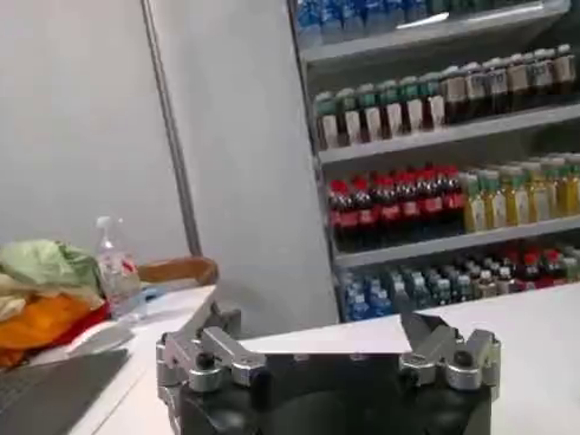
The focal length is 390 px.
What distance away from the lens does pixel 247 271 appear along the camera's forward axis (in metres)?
1.930

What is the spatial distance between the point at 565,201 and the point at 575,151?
0.673ft

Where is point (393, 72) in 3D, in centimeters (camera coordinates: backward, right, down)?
(-156.6, 42.0, -58.3)

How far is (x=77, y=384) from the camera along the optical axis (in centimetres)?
53.8

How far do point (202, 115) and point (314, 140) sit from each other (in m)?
0.888

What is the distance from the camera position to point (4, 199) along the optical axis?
1.974m

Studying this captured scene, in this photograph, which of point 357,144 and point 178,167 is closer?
point 357,144

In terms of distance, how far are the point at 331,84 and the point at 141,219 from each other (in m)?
1.115

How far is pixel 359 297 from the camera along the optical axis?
4.419ft

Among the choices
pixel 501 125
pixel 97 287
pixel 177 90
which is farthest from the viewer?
pixel 177 90

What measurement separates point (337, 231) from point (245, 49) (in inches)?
39.93

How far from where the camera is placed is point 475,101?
1293 millimetres

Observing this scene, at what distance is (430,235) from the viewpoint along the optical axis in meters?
1.320

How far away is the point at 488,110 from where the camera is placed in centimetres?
131.3

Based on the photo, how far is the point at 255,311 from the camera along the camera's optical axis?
1.950 metres

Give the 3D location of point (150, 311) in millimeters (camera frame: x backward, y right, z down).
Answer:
(-877, -312, 211)

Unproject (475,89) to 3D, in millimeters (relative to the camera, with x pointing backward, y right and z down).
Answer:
(-1283, 618, -427)

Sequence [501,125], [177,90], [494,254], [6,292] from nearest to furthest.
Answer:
[6,292] < [501,125] < [494,254] < [177,90]

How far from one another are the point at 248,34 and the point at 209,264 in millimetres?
1077

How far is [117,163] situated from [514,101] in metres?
1.724

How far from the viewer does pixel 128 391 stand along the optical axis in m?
0.514

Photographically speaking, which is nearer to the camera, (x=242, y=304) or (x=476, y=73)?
(x=476, y=73)

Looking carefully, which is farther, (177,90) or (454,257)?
(177,90)
